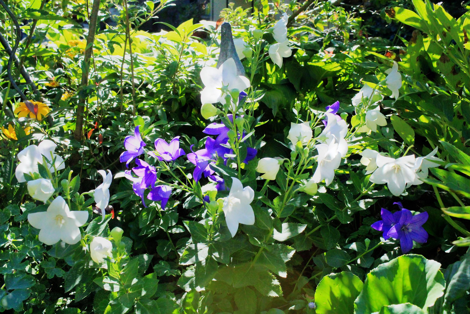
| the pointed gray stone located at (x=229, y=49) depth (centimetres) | 66.0 |
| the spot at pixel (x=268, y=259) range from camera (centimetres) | 57.5 |
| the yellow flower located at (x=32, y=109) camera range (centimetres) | 76.7 |
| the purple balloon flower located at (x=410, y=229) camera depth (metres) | 0.622 |
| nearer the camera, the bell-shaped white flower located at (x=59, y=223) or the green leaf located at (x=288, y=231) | bell-shaped white flower |
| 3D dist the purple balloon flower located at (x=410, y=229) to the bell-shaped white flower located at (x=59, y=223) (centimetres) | 42.6 |
